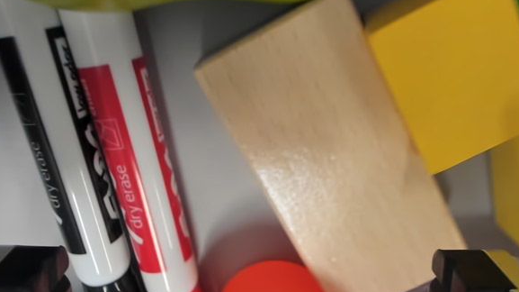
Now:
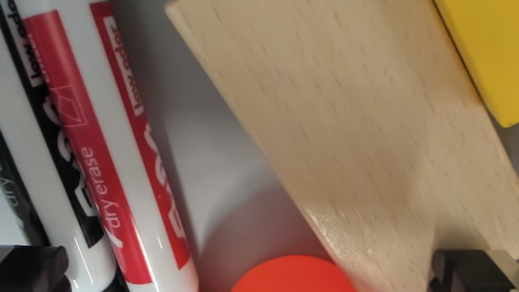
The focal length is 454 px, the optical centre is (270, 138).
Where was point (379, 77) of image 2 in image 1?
[346, 130]
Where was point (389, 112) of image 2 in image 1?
[352, 155]
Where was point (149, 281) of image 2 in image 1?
[159, 271]
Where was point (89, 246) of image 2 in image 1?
[111, 242]
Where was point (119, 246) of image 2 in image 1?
[139, 242]
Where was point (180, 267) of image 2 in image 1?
[185, 260]
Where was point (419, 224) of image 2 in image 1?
[371, 241]
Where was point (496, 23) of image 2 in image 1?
[429, 102]
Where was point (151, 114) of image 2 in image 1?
[168, 140]
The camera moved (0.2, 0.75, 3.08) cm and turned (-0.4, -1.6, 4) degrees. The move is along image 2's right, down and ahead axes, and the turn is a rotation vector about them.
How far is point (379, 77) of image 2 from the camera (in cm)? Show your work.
In image 1: (346, 130)
Lens distortion: small
Corrected for the turn = (346, 130) rotated by (0.4, 1.6, -4) degrees = (358, 121)
Parallax in y = 121 - 77 = 44 px
Pixels from centre = 121 - 138 = -17 px
Depth = (focal length × move down - pixels from centre × move ahead) / parallax = (454 × 0.75 - (-17) × 3.08) / 44 = (340.5 - (-52.36)) / 44 = 392.86 / 44 = 8.9 cm
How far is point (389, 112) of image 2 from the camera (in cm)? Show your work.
In image 1: (352, 155)
Lens distortion: small
Corrected for the turn = (352, 155) rotated by (0.4, 1.6, -4) degrees = (366, 146)
Parallax in y = 146 - 112 = 34 px
Pixels from centre = 146 - 138 = 8 px
Depth = (focal length × move down - pixels from centre × move ahead) / parallax = (454 × 0.75 - 8 × 3.08) / 34 = (340.5 - 24.64) / 34 = 315.86 / 34 = 9.3 cm
